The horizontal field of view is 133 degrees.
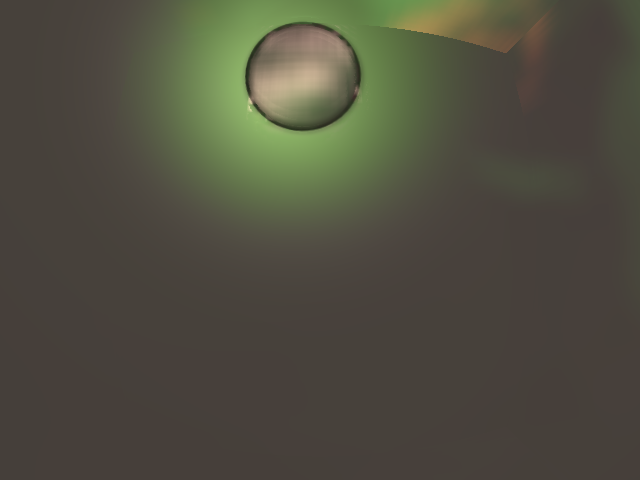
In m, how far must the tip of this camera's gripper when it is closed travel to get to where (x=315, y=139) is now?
0.04

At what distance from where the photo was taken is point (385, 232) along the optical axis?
0.179 ft

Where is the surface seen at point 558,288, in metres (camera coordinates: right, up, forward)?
(0.031, -0.006, 0.026)

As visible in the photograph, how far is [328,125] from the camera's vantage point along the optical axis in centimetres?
16.0

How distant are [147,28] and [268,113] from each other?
131 mm

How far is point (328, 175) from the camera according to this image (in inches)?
3.44

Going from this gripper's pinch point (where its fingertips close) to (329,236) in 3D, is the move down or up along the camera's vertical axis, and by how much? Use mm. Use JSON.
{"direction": "down", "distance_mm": 28}

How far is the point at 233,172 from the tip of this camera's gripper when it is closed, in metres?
0.10

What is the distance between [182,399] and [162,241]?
0.02 meters

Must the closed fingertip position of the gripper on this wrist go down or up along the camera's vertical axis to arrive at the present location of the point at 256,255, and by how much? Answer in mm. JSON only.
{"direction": "down", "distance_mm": 31}

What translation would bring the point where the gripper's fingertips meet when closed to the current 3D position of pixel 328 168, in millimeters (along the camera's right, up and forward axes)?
(11, -4, -73)

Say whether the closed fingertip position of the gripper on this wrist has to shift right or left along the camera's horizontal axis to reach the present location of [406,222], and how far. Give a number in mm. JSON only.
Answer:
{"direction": "right", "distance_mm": 26}

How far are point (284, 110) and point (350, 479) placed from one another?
17.1cm

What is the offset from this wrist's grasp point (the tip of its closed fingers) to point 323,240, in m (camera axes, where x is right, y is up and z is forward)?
(0.009, -0.029, -0.112)

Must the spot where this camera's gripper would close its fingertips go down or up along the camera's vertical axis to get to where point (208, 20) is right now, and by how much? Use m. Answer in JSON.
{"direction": "up", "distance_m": 0.031}

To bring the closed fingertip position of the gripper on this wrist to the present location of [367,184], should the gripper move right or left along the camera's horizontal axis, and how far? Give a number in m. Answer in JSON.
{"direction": "right", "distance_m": 0.021}

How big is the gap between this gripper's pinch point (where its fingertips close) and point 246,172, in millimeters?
98

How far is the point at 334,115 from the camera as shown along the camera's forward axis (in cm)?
16.0

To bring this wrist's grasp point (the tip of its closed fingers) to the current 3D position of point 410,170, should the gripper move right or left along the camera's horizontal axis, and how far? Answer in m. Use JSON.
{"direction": "right", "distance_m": 0.032}

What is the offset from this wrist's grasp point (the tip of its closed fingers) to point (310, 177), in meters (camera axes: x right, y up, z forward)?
(0.005, -0.009, -0.081)
